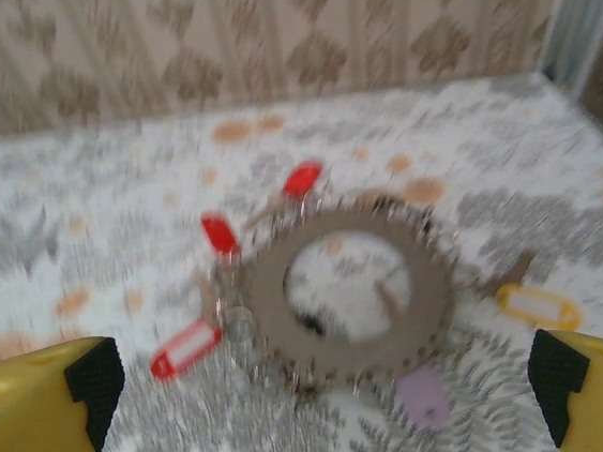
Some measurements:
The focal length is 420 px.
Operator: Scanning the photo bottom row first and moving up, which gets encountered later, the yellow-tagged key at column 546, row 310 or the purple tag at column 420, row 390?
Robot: The yellow-tagged key
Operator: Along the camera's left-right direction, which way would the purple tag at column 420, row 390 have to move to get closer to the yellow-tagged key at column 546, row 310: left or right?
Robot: Right
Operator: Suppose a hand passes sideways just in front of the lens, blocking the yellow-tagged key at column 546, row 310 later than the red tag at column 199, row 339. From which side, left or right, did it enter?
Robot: Left
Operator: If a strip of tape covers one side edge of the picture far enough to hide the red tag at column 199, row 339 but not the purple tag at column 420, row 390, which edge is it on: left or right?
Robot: Left
